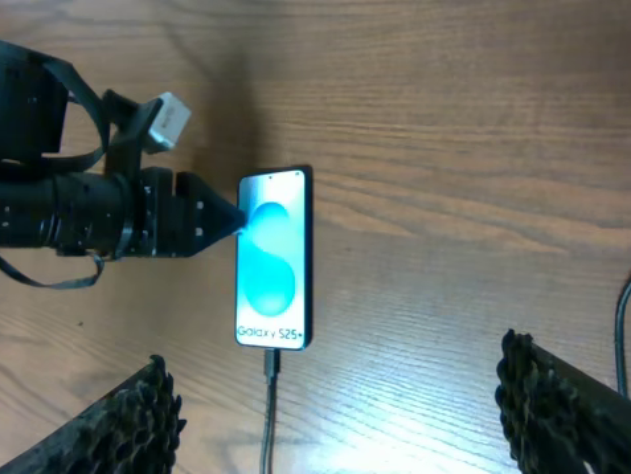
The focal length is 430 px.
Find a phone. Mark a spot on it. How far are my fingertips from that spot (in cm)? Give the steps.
Where the fingertips would meet: pixel (321, 391), depth ≈ 9.5 cm
Phone: pixel (275, 191), depth ≈ 38.8 cm
Forward = object depth - fingertip depth = 38.8 - 9.5 = 29.3 cm
Right of the fingertips ≈ -4.2 cm
Down from the fingertips ≈ -7.3 cm
Distance = √(forward² + right² + down²) = √(29.3² + (-4.2)² + (-7.3)²) = 30.5 cm
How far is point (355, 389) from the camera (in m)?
0.35
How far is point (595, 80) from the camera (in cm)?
29.5
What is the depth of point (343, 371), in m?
0.35
